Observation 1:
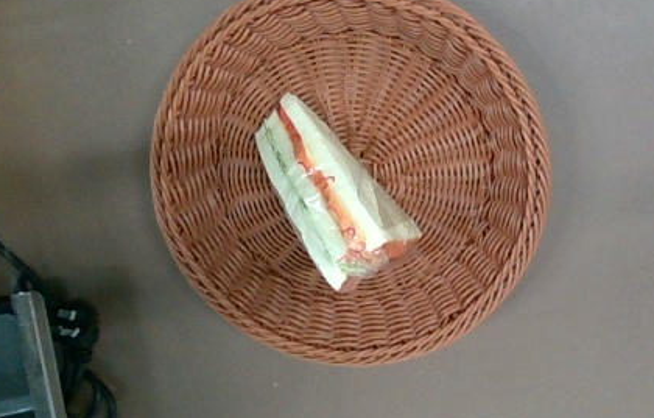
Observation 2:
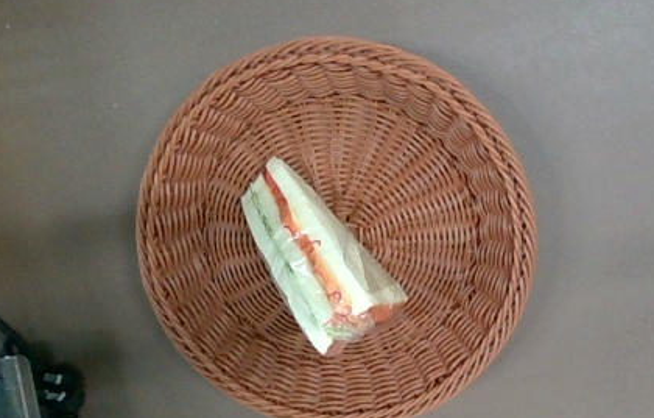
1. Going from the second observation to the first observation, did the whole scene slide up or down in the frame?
Up
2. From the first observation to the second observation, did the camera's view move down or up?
Up
